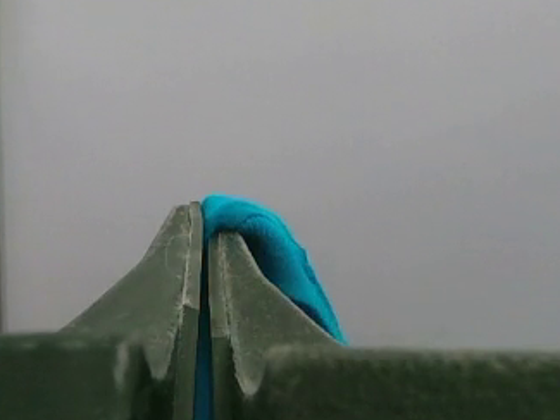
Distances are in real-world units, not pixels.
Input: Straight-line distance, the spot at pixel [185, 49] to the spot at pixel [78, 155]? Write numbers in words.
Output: twenty centimetres
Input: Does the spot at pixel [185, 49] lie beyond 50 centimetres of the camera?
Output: yes
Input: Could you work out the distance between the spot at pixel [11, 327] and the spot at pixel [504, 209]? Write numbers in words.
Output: sixty-four centimetres
